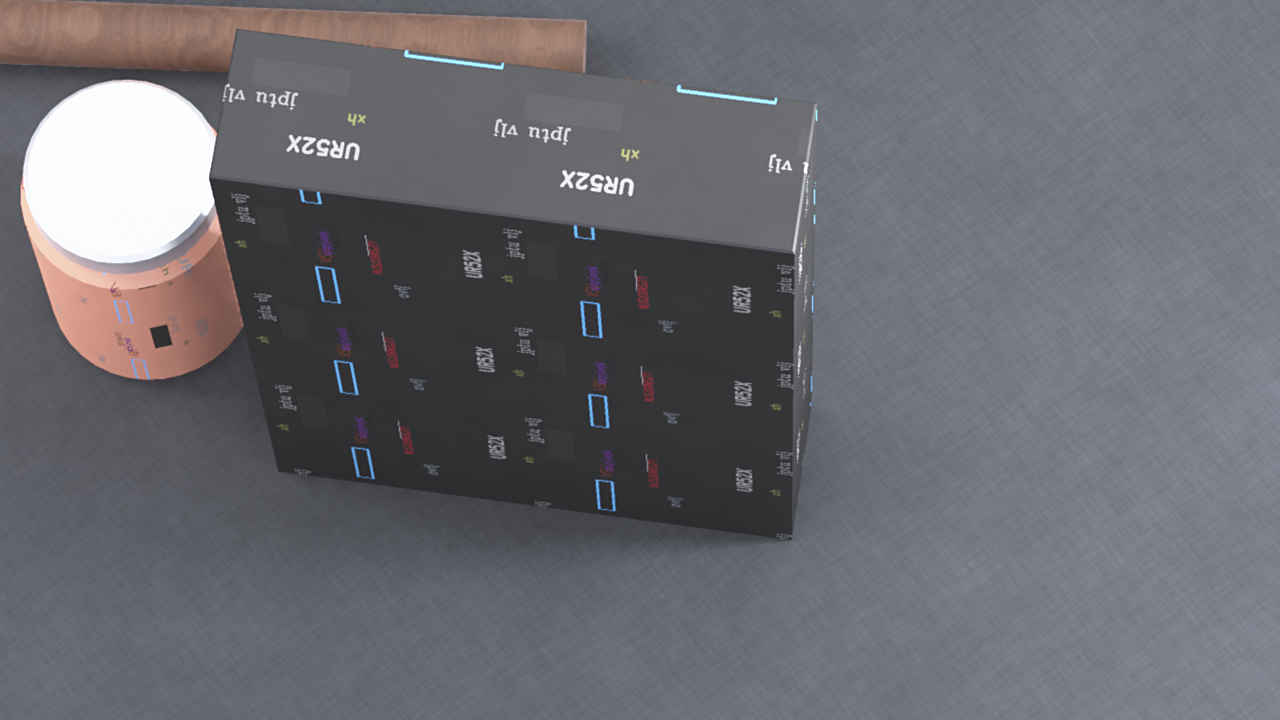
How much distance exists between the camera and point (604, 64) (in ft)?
7.275

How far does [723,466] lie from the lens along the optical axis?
2.082m

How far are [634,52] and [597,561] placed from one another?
20.5 centimetres

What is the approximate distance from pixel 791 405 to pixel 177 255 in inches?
9.18

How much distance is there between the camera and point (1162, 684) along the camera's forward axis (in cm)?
212.6

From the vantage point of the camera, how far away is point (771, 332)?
76.71 inches

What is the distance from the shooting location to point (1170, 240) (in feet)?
7.176

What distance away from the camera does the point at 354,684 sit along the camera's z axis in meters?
2.133

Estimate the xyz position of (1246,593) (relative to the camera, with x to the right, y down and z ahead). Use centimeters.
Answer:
(22.3, 8.6, 213.8)

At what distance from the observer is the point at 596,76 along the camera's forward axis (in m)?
1.901

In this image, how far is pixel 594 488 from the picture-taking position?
2.126 metres

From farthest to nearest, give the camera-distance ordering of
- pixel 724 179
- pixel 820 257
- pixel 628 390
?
pixel 820 257 → pixel 628 390 → pixel 724 179

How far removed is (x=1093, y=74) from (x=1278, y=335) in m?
0.126

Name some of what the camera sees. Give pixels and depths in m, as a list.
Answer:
- jar (130, 230): 2.069 m

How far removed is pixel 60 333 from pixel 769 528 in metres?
0.278

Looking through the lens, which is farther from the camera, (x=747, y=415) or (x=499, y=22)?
(x=499, y=22)

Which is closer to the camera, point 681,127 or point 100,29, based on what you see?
point 681,127

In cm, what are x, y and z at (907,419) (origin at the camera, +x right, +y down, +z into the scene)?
(10.0, 2.2, 216.4)
